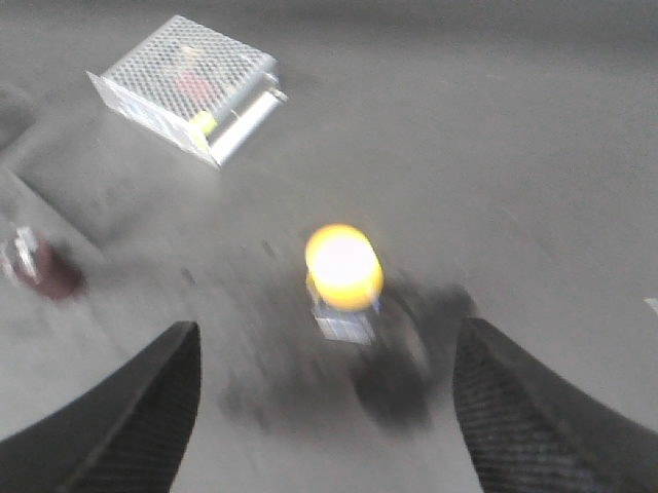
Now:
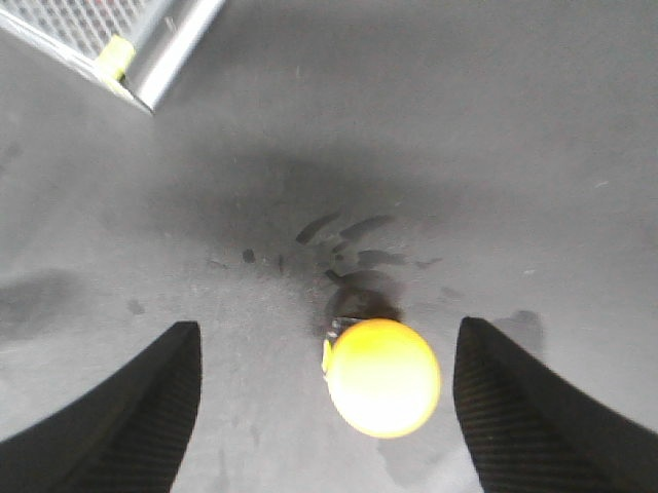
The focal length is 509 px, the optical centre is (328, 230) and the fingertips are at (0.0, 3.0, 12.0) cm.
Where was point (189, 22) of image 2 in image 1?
[248, 114]
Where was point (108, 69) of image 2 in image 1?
[198, 128]
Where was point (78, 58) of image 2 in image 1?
[180, 122]
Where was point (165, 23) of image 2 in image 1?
[233, 113]
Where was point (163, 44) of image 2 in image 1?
[232, 123]
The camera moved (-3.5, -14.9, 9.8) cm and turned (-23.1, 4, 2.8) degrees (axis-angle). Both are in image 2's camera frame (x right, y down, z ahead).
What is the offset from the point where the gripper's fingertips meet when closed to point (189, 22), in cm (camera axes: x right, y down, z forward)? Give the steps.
Same point in image 1: (248, 114)
Lens distortion: small
Corrected for the turn = (248, 114) rotated by (23.1, -4, -2.8) degrees = (178, -137)
Shift in y = -137 - 22 = -159 px
Pixels from centre = -137 - 230 = -367 px
Depth = (focal length · move down - pixels from centre · move ahead) / shift = (509 · (-14.9) - (-367) · 9.8) / (-159) = (-7584.1 - (-3596.6)) / (-159) = -3987.5 / (-159) = 25.1 cm
Right of the camera = (x - centre x) · depth / focal length = (189 - 328) · 25.1 / 509 = -6.9 cm
Down from the camera = (y - centre y) · depth / focal length = (22 - 230) · 25.1 / 509 = -10.3 cm
From the fingertips = (right, down, depth) - fingertips = (-6.9, -10.3, 25.1) - (0.0, 3.0, 12.0) = (-6.9, -13.3, 13.1) cm
Is that point where the fingertips would close? no
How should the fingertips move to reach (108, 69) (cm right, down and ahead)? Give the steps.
Same point in image 1: (198, 128)
Lens distortion: small
Corrected for the turn = (198, 128) rotated by (23.1, -4, -2.8) degrees = (119, -115)
Shift in y = -115 - 69 = -184 px
Pixels from centre = -115 - 230 = -345 px
Depth = (focal length · move down - pixels from centre · move ahead) / shift = (509 · (-14.9) - (-345) · 9.8) / (-184) = (-7584.1 - (-3381)) / (-184) = -4203.1 / (-184) = 22.8 cm
Right of the camera ≈ -9.7 cm
Down from the camera ≈ -7.2 cm
From the fingertips = (right, down, depth) - fingertips = (-9.7, -7.2, 22.8) - (0.0, 3.0, 12.0) = (-9.7, -10.2, 10.8) cm
Is that point where the fingertips would close? no
